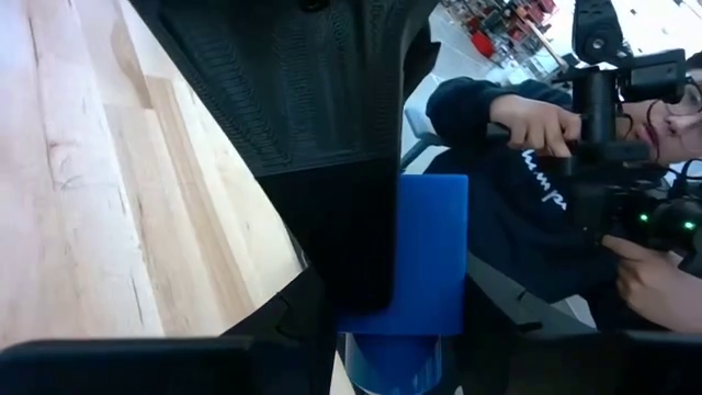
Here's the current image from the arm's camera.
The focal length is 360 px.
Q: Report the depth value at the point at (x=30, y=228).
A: It's about 23.8cm away.
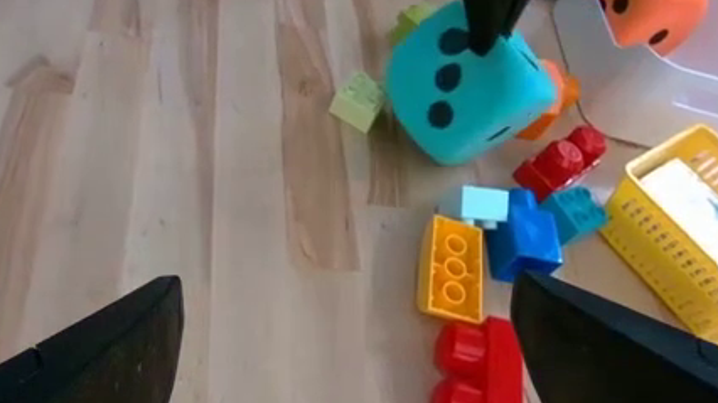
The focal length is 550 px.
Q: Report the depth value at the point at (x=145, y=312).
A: It's about 8.5cm away.
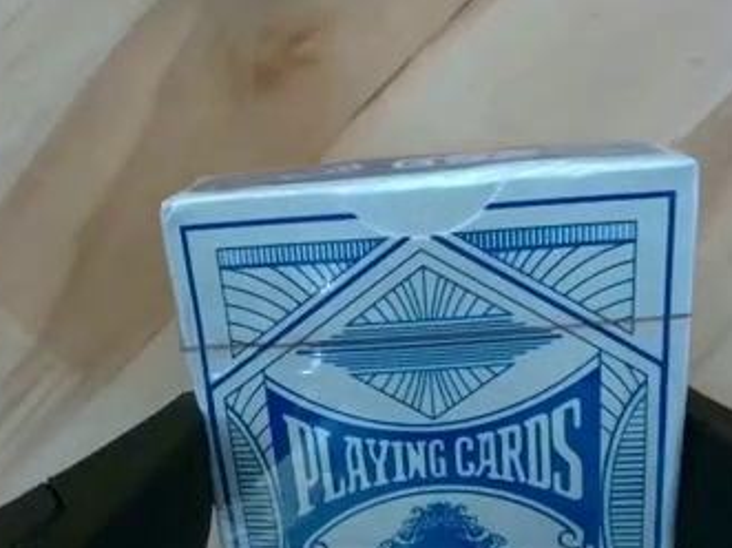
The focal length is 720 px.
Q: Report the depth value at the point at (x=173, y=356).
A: It's about 13.9cm away.
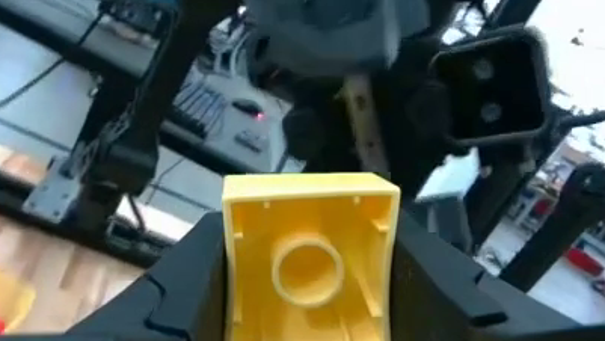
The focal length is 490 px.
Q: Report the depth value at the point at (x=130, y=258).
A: It's about 63.9cm away.
